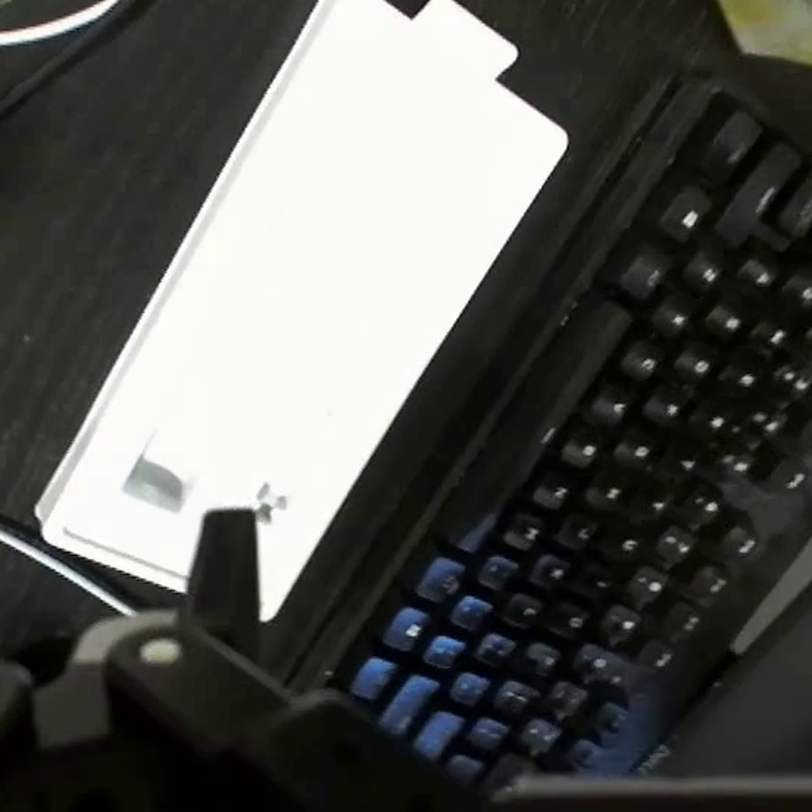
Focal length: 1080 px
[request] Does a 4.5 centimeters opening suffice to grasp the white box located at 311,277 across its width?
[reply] No.
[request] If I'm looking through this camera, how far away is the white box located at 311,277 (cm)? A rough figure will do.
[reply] 37 centimeters.
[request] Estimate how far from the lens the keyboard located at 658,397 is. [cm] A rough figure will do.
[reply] 39 centimeters.
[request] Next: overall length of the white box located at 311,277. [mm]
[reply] 227 millimeters.
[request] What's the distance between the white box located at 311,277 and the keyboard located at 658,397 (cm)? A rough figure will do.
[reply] 13 centimeters.
